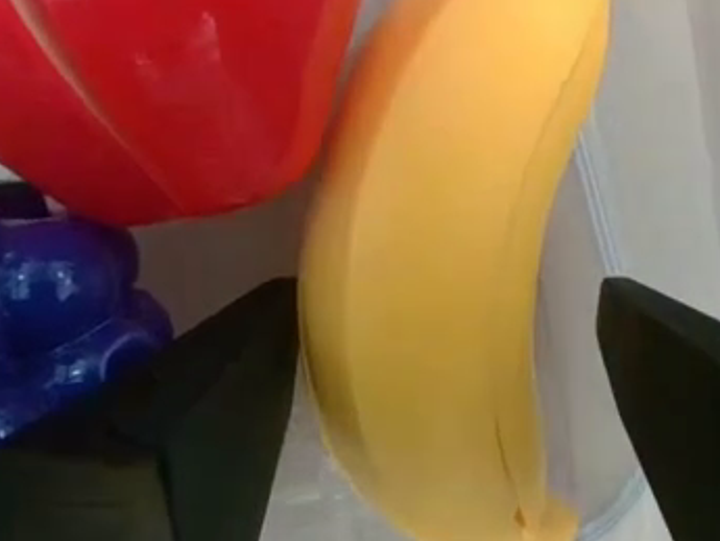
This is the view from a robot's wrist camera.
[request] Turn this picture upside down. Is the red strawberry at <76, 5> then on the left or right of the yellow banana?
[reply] right
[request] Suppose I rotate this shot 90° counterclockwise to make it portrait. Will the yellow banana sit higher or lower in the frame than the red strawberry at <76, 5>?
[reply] higher
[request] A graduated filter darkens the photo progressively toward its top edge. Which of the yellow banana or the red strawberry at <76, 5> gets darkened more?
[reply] the red strawberry
